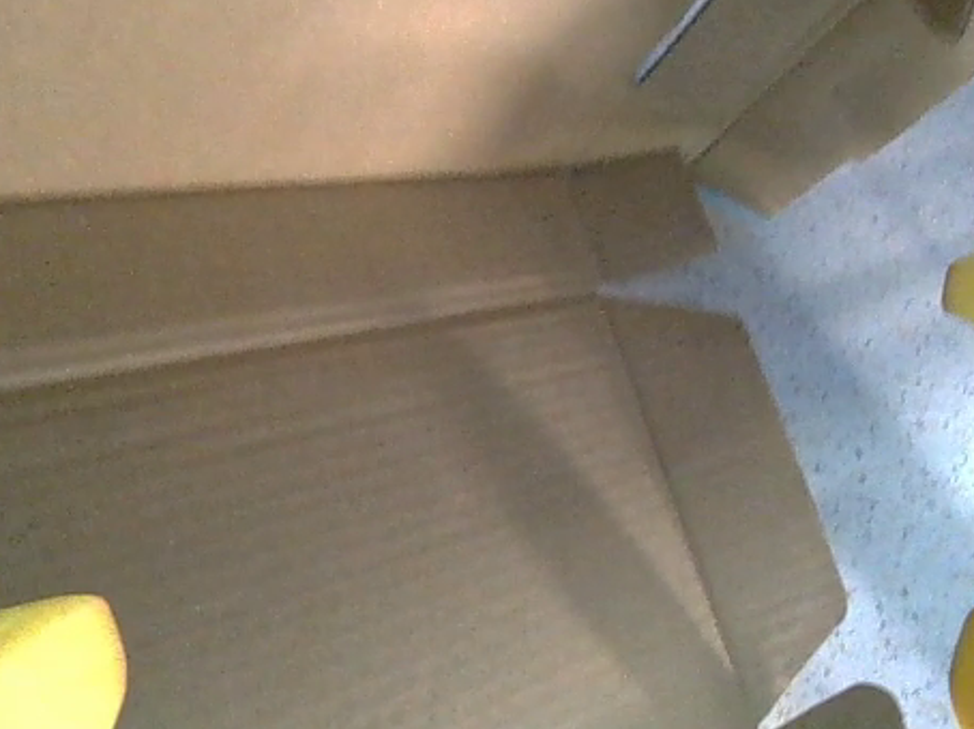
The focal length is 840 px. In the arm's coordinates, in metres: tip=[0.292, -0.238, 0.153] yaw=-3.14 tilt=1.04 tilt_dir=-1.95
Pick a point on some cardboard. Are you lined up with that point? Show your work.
Cardboard: at (329, 558)
Going straight down, the gripper lands at: (231, 696)
Gap right in the picture ≈ 0.020 m
Gap up in the picture ≈ 0.036 m
Picture right, in the arm's axes = (cos(yaw), sin(yaw)) = (cos(-3.14), sin(-3.14)) = (-1.000, -0.002)
Picture up, in the arm's axes = (-sin(yaw), cos(yaw)) = (0.002, -1.000)
Move = gap right × picture right + gap up × picture up = 0.020 × (-1.000, -0.002) + 0.036 × (0.002, -1.000) = (-0.020, -0.036) m
Target = tip + move = (0.292, -0.238) + (-0.020, -0.036) = (0.272, -0.274) m
Length of the move = √((-0.020)² + (-0.036)²) = 0.041 m
Lined up (within 0.02 m)? 0.041 ≥ 0.02, so no
